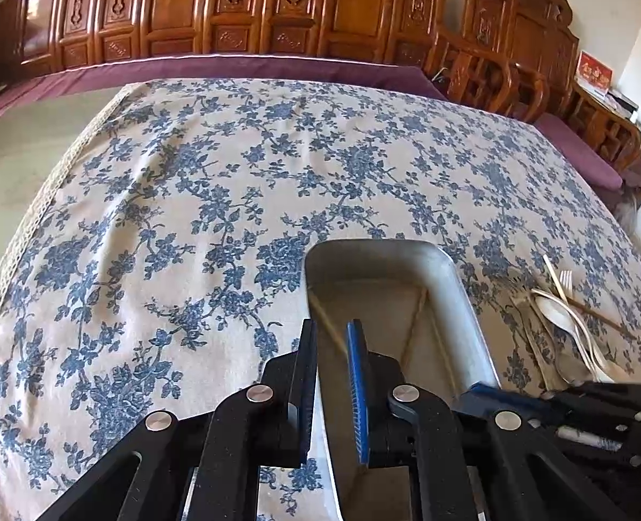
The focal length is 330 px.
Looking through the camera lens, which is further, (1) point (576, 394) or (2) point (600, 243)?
(2) point (600, 243)

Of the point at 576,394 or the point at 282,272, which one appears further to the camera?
the point at 282,272

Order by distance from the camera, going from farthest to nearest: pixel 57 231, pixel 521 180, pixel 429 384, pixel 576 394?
1. pixel 521 180
2. pixel 57 231
3. pixel 429 384
4. pixel 576 394

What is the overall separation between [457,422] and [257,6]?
1328mm

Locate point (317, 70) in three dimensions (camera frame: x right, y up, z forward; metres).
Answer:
(-0.014, 0.621, 0.954)

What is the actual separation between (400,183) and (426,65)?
1.046 metres

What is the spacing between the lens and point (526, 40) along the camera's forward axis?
103.5 centimetres

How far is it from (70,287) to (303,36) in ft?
3.871

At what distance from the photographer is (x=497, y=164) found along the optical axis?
496 mm

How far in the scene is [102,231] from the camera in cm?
28.8

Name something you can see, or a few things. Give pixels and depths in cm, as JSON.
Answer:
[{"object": "blue-flowered cream tablecloth", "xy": [173, 215], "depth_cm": 31.7}, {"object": "oblong grey metal tray", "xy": [388, 307], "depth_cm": 28.0}]

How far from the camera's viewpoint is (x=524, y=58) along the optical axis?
3.577 feet

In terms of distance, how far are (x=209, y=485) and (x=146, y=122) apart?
52.4 cm

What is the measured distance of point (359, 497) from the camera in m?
0.178

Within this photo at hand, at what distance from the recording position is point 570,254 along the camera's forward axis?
373 millimetres

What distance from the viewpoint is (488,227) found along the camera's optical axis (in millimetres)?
377

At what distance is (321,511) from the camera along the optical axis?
170 mm

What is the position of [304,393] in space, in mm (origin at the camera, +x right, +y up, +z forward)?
(-5, -36, 83)
